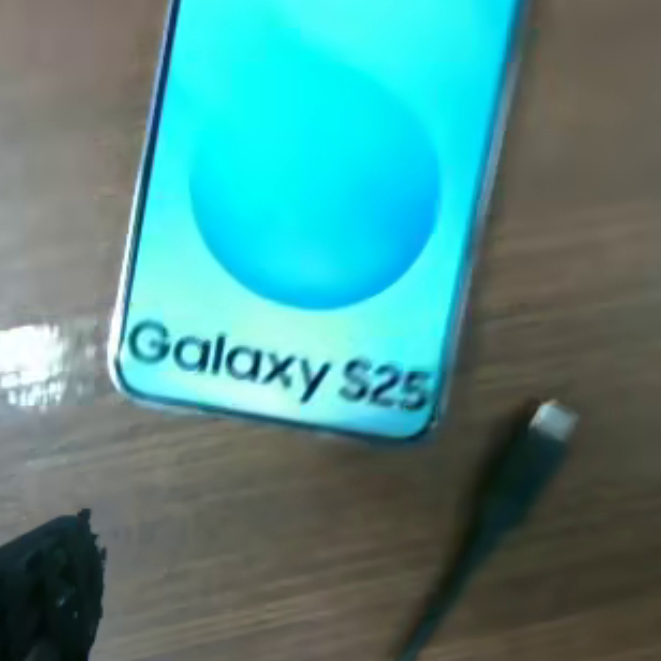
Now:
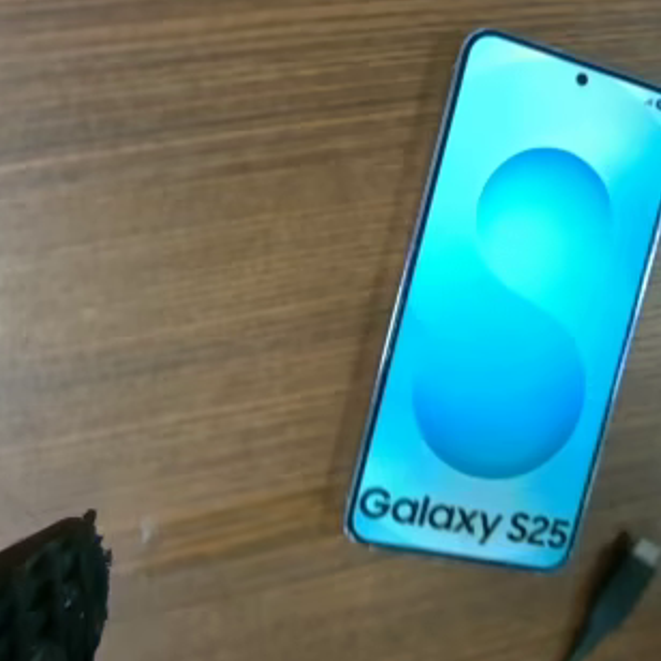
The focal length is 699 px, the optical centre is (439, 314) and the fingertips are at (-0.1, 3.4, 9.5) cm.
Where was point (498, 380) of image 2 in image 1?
[309, 174]
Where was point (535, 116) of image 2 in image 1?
out of view
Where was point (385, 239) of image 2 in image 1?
out of view
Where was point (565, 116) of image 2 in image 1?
out of view
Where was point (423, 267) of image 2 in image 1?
[188, 22]
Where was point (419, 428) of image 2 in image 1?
[203, 239]
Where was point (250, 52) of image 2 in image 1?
out of view
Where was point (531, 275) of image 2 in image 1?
[345, 30]
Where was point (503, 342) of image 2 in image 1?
[312, 121]
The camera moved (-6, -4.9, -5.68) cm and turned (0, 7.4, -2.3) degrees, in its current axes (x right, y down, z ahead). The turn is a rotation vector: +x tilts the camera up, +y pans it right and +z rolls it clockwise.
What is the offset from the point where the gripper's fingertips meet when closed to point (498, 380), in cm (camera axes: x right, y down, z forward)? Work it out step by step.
Same point in image 1: (309, 174)
Lens distortion: small
With the camera's turn undone = (309, 174) rotated by (0, -7.4, 2.3) degrees = (219, 162)
Parallax in x = 219 − 498 = -279 px
Pixels from centre = 219 − 439 = -220 px
Depth = (focal length × move right − pixels from centre × move ahead) ÷ parallax = (699 × (-6) − (-220) × (-5.68)) ÷ (-279) = (-4194 − 1249.6) ÷ (-279) = -5443.6 ÷ (-279) = 19.5 cm
Right of the camera = (x − centre x) × depth ÷ focal length = (498 − 439) × 19.5 ÷ 699 = 1.6 cm
Down from the camera = (y − centre y) × depth ÷ focal length = (380 − 314) × 19.5 ÷ 699 = 1.8 cm
From the fingertips = (right, down, depth) − fingertips = (1.6, 1.8, 19.5) − (-0.1, 3.4, 9.5) = (1.7, -1.6, 10.0) cm
Would closing now pinch that exact spot? no
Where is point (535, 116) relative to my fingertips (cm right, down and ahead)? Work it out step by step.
Same point in image 1: out of view, so can't triangulate
Depth ≈ 19.0 cm
Right of the camera = (x − centre x) × depth ÷ focal length = (535 − 439) × 19.0 ÷ 699 = 2.6 cm
Down from the camera = (y − centre y) × depth ÷ focal length = (116 − 314) × 19.0 ÷ 699 = -5.4 cm
From the fingertips = (right, down, depth) − fingertips = (2.6, -5.4, 19.0) − (-0.1, 3.4, 9.5) = (2.7, -8.8, 9.5) cm
Would closing now pinch that exact spot? no
